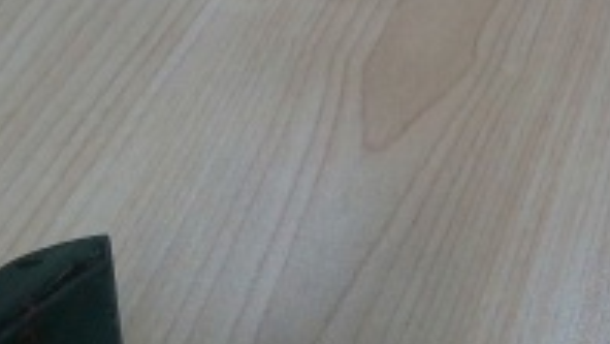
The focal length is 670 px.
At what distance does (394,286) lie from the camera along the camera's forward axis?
4.70 inches

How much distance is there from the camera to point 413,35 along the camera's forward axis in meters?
0.160

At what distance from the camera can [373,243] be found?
0.126 m

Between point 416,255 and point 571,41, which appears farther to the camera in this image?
point 571,41

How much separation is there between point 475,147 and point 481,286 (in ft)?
0.106

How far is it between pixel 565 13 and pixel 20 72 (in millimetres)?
129

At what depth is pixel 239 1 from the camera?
0.573 ft

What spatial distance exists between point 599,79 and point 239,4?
0.088m

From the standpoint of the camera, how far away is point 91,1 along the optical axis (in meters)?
0.182

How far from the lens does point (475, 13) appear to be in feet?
0.531

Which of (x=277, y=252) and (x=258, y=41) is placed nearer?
(x=277, y=252)

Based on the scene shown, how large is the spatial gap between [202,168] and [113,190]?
0.061ft

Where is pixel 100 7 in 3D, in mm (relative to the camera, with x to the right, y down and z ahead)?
(-50, -41, 180)

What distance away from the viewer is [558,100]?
142mm

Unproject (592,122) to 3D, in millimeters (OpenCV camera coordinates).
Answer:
(60, -11, 137)

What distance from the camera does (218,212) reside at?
0.135 meters

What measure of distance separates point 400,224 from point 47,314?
0.070 metres

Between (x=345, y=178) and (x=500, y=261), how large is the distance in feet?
0.116

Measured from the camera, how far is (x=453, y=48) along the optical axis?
155 mm

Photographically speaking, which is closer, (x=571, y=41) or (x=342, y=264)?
(x=342, y=264)

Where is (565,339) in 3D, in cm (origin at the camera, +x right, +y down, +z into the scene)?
(4.4, 2.8, 10.9)
